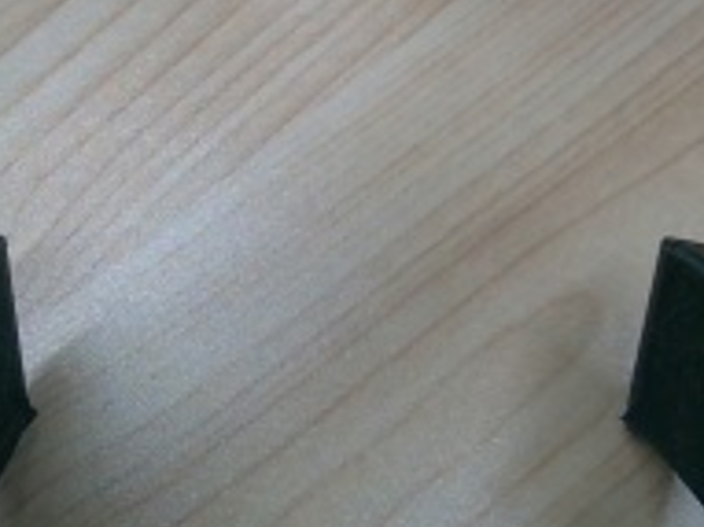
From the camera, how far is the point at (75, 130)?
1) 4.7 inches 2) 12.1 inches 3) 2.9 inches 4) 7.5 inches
1
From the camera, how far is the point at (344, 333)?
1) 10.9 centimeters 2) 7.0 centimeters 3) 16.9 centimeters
1
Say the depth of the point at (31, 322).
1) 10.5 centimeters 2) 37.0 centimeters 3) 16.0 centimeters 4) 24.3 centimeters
1
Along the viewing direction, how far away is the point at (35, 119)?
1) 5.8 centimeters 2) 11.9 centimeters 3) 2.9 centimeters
2
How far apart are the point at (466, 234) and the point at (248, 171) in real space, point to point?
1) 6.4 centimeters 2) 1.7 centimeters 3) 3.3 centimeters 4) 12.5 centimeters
3
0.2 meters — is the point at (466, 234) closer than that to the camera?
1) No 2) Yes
2
